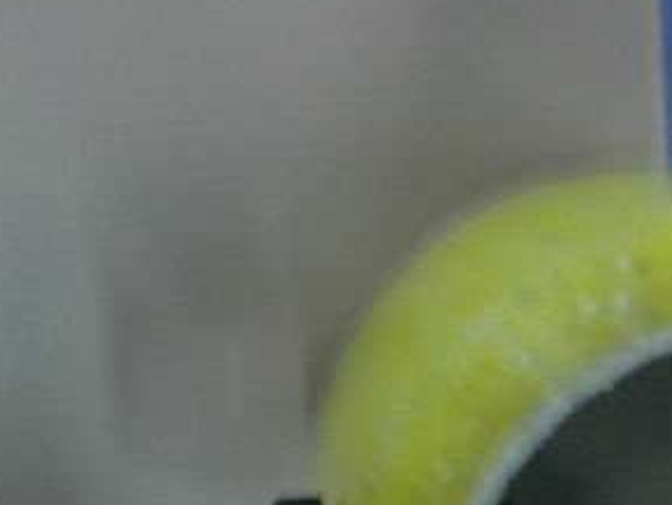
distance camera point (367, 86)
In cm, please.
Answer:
17.3
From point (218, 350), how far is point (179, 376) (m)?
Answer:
0.008
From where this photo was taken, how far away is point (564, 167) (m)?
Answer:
0.180
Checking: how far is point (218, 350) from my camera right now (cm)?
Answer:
17.5
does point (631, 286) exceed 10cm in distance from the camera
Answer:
yes
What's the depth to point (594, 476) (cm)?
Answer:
18.8
